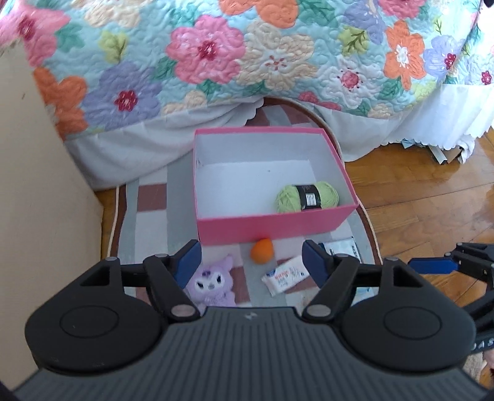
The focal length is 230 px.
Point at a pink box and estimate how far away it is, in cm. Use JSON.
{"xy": [272, 224], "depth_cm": 38.1}
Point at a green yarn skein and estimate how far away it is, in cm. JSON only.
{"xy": [307, 197], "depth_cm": 42.9}
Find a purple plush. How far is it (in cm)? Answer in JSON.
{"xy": [213, 282], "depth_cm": 35.1}
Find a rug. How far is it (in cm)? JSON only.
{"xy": [148, 216], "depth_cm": 44.4}
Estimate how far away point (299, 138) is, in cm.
51.4
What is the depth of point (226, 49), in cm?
37.9
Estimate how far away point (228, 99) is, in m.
0.494
